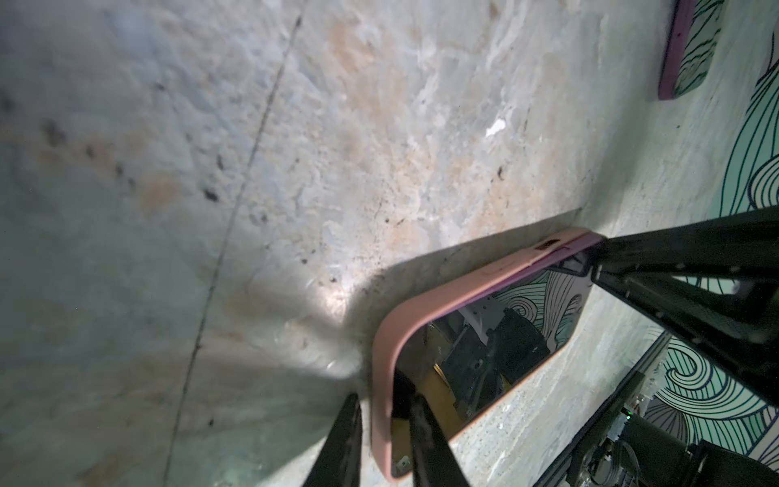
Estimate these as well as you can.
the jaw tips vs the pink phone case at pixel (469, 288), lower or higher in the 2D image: lower
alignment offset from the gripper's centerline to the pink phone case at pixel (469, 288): 0.031 m right; 0.034 m up
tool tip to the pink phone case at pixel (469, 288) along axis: 0.018 m
